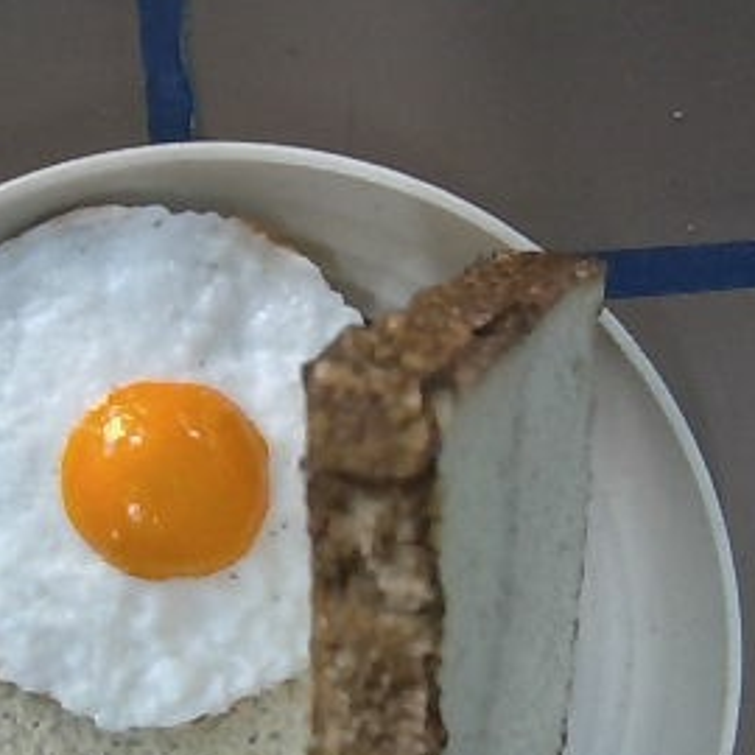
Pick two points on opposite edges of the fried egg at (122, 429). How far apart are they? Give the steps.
Actual span ~ 8.8 cm
Opposite edges: (82, 710), (155, 207)
Span in pixels = sqrt((155 - 82)**2 + (710 - 207)**2) = 508 px
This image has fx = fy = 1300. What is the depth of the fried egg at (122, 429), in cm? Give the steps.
Distance = focal length * actual span / span in pixels = 1300 * 8.8 / 508 = 22.5 cm
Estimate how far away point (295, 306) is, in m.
0.231
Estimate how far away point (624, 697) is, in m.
0.261
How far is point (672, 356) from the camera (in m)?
0.271
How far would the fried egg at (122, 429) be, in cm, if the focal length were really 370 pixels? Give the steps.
Distance = focal length * actual span / span in pixels = 370 * 8.8 / 508 = 6.4 cm
